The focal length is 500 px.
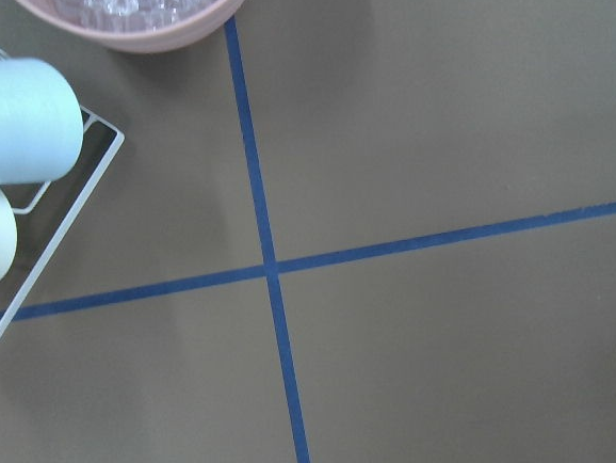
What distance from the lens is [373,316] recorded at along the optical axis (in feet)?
1.381

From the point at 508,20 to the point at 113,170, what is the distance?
36.9 cm

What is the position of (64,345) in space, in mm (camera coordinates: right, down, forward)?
(-201, 94, 407)

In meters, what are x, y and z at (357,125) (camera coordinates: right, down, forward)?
(0.043, -0.092, 0.430)

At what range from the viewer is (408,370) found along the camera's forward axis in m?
0.420

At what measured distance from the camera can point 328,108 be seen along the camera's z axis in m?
0.430

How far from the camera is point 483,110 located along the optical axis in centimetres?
43.6

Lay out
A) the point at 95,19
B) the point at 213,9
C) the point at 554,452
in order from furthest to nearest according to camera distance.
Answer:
1. the point at 554,452
2. the point at 95,19
3. the point at 213,9

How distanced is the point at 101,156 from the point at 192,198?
8.3cm

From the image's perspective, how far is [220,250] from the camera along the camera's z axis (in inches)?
16.46

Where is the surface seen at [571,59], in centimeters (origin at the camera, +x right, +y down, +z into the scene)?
(23.5, -15.3, 44.3)

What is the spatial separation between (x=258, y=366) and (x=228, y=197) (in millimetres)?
144

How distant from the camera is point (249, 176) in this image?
16.64 inches

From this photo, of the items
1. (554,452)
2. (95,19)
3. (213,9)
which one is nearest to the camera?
(213,9)

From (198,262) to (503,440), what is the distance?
29.9 cm

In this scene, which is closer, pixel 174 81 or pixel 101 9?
pixel 101 9

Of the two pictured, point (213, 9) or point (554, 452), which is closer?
point (213, 9)

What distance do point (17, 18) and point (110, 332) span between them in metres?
0.277

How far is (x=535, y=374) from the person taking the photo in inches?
16.70

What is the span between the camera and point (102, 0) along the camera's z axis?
385 millimetres

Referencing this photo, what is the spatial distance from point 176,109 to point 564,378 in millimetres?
404

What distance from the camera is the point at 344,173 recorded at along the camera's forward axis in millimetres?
427

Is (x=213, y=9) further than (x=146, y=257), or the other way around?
(x=146, y=257)
